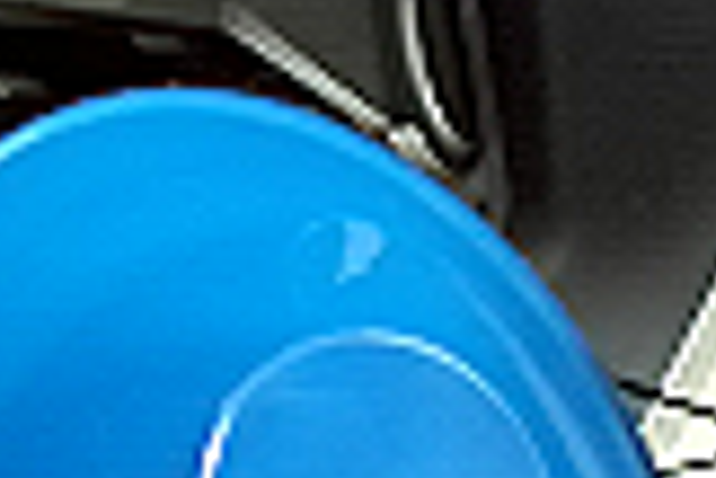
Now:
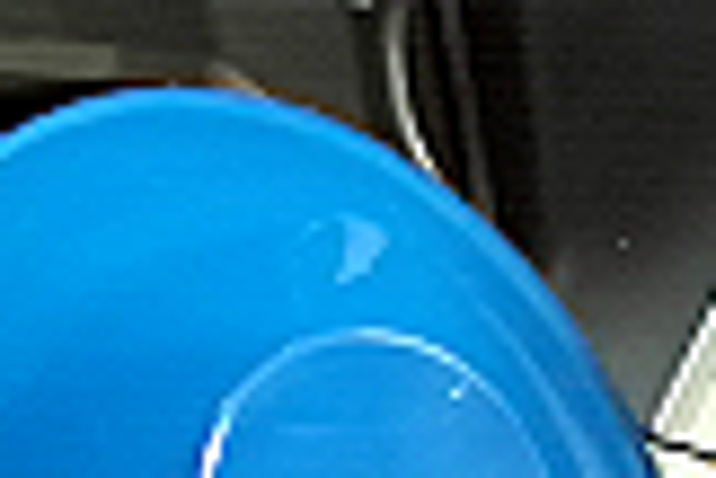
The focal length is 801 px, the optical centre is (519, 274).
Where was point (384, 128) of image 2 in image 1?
[394, 81]
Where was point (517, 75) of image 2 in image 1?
[528, 32]
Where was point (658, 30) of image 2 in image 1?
out of view
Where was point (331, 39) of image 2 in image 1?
out of view
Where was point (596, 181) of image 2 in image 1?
[607, 140]
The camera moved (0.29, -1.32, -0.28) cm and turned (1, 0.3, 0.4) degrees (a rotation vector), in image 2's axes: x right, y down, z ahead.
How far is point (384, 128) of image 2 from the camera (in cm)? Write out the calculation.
Same point in image 1: (394, 81)
Lens distortion: small
Corrected for the turn = (394, 81) rotated by (-1, -0.3, -0.4) degrees = (389, 96)
Shift in y = 96 - 128 = -32 px
Pixels from centre = 96 - 274 = -178 px
Depth = (focal length · move down - pixels from centre · move ahead) / shift = (801 · (-1.32) - (-178) · (-0.28)) / (-32) = (-1057.32 - 49.84) / (-32) = -1107.16 / (-32) = 34.6 cm
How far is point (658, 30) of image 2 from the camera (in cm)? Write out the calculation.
Same point in image 1: out of view, so can't triangulate
Depth by eye ≈ 39.5 cm
